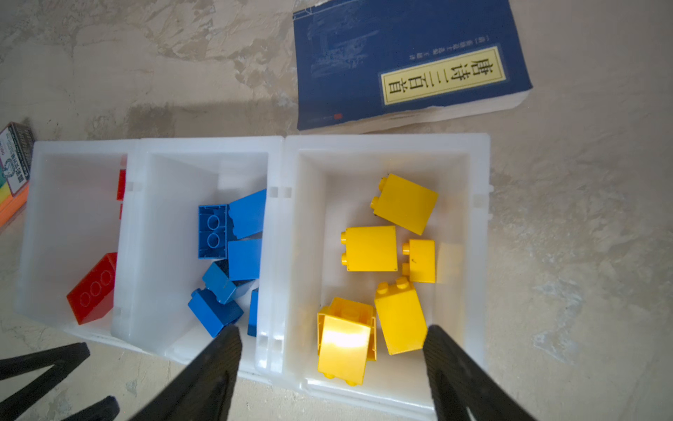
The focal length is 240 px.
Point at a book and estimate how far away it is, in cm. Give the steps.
Position in the image: (364, 55)
Endpoints: (296, 68), (524, 60)
Span in pixels = √((524 − 296)² + (68 − 60)²) = 228 px
Real span ≈ 19.0 cm
Distance = focal length × real span ÷ span in pixels = 240 × 19.0 ÷ 228 = 20.0 cm
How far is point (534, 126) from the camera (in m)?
0.193
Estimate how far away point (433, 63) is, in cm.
20.0
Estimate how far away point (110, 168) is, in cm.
24.9
